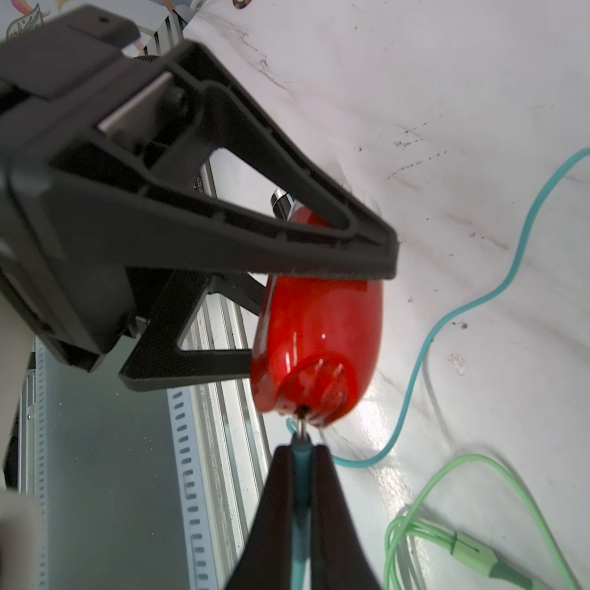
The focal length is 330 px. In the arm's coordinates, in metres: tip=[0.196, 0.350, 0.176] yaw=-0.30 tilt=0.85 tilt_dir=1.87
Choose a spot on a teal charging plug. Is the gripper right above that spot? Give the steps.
Teal charging plug: at (301, 474)
Spot straight below the gripper: (428, 405)
Offset right in the picture ≈ 0.005 m, ignoring height (the point only appears left of the landing spot because of the viewpoint)
Offset up in the picture ≈ 0.003 m
Picture right, in the arm's axes = (cos(yaw), sin(yaw)) = (cos(-0.30), sin(-0.30)) = (0.955, -0.296)
Picture up, in the arm's axes = (-sin(yaw), cos(yaw)) = (0.296, 0.955)
Move = offset right * picture right + offset up * picture up = 0.005 * (0.955, -0.296) + 0.003 * (0.296, 0.955) = (0.006, 0.001) m
Goal = tip + move = (0.196, 0.350) + (0.006, 0.001) = (0.202, 0.351) m
Length of the move = sqrt(0.006^2 + 0.001^2) = 0.006 m
Lined up (within 0.02 m)? 0.006 < 0.02, so yes
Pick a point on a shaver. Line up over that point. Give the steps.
Shaver: at (319, 327)
Spot straight below the gripper: (428, 405)
Offset right in the picture ≈ 0.012 m, ignoring height (the point only appears left of the landing spot because of the viewpoint)
Offset up in the picture ≈ 0.037 m
Picture right, in the arm's axes = (cos(yaw), sin(yaw)) = (cos(-0.30), sin(-0.30)) = (0.955, -0.296)
Picture up, in the arm's axes = (-sin(yaw), cos(yaw)) = (0.296, 0.955)
Move = offset right * picture right + offset up * picture up = 0.012 * (0.955, -0.296) + 0.037 * (0.296, 0.955) = (0.022, 0.032) m
Goal = tip + move = (0.196, 0.350) + (0.022, 0.032) = (0.218, 0.382) m
Length of the move = sqrt(0.022^2 + 0.032^2) = 0.039 m
Already lined up (within 0.02 m)? 0.039 >= 0.02, so no
